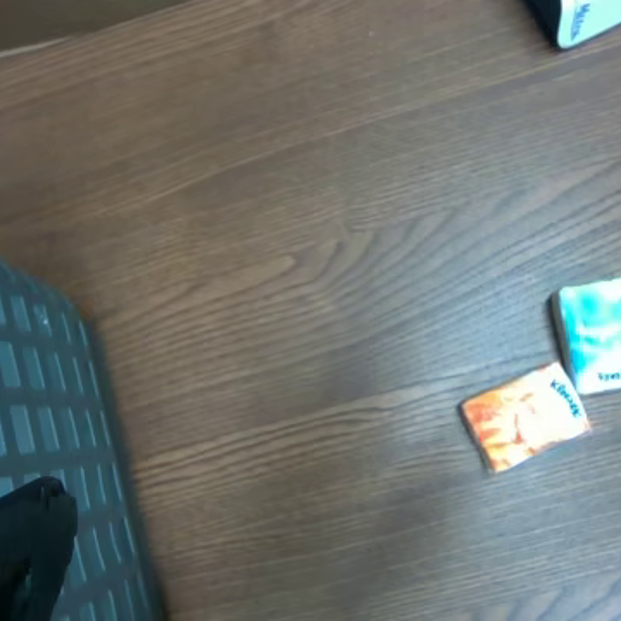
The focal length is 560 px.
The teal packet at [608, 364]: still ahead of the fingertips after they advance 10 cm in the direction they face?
yes
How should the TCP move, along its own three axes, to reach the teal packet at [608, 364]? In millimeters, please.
It's 159 mm right, 125 mm down and 251 mm forward in the gripper's frame.
